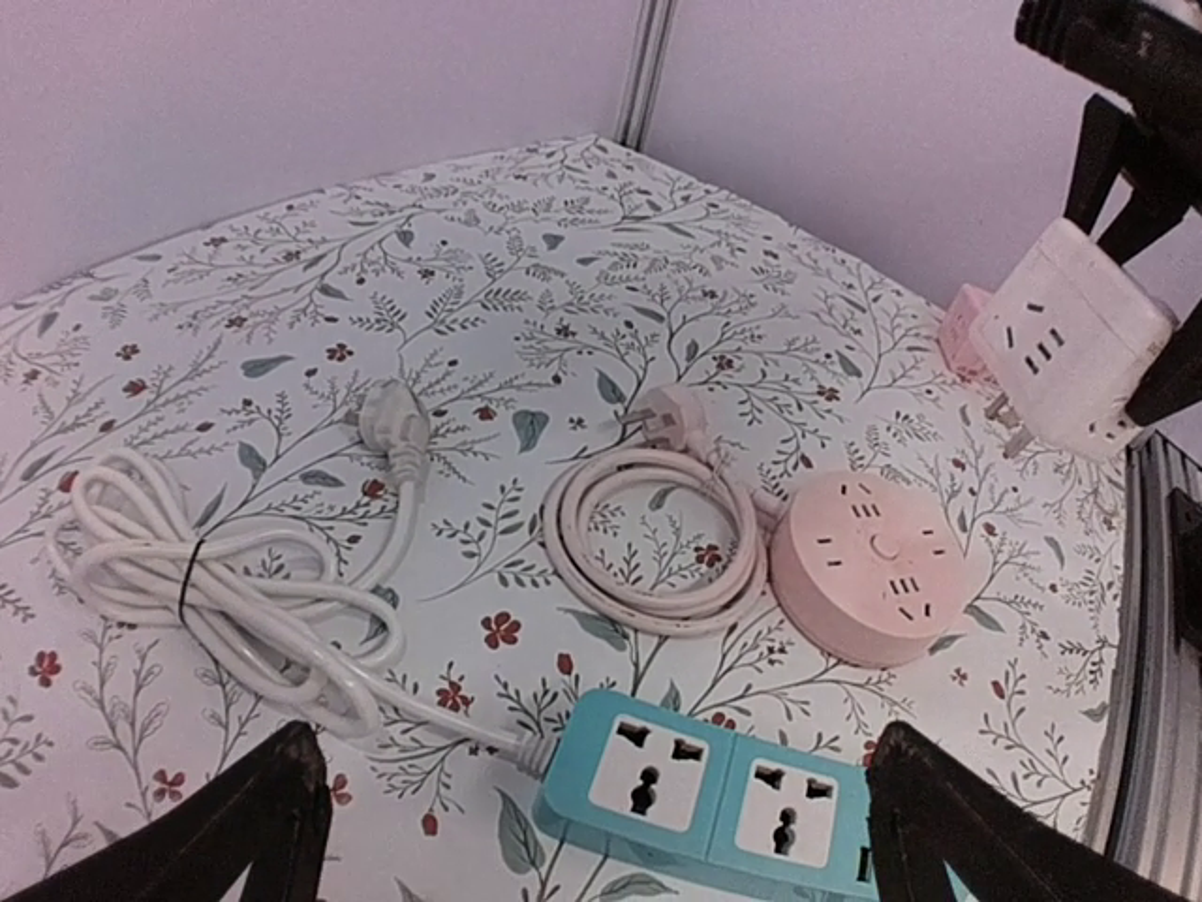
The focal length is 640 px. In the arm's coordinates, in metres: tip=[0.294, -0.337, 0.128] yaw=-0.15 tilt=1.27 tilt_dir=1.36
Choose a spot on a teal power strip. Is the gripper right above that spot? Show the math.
Teal power strip: at (690, 799)
Going straight down, the gripper lands at: (524, 880)
Gap right in the picture: about 0.049 m
Gap up in the picture: about 0.025 m
Picture right, in the arm's axes = (cos(yaw), sin(yaw)) = (cos(-0.15), sin(-0.15)) = (0.989, -0.149)
Picture up, in the arm's axes = (-sin(yaw), cos(yaw)) = (0.149, 0.989)
Move = gap right * picture right + gap up * picture up = 0.049 * (0.989, -0.149) + 0.025 * (0.149, 0.989) = (0.052, 0.017) m
Goal = tip + move = (0.294, -0.337) + (0.052, 0.017) = (0.346, -0.320) m
Distance to move = sqrt(0.052^2 + 0.017^2) = 0.055 m
Lined up (within 0.02 m)? 0.055 >= 0.02, so no
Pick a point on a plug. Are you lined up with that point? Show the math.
Plug: at (669, 414)
Going straight down, the gripper lands at: (524, 880)
Gap right in the picture: about 0.056 m
Gap up in the picture: about 0.215 m
Picture right, in the arm's axes = (cos(yaw), sin(yaw)) = (cos(-0.15), sin(-0.15)) = (0.989, -0.149)
Picture up, in the arm's axes = (-sin(yaw), cos(yaw)) = (0.149, 0.989)
Move = gap right * picture right + gap up * picture up = 0.056 * (0.989, -0.149) + 0.215 * (0.149, 0.989) = (0.087, 0.204) m
Goal = tip + move = (0.294, -0.337) + (0.087, 0.204) = (0.381, -0.133) m
Distance to move = sqrt(0.087^2 + 0.204^2) = 0.222 m
Lined up (within 0.02 m)? 0.222 >= 0.02, so no
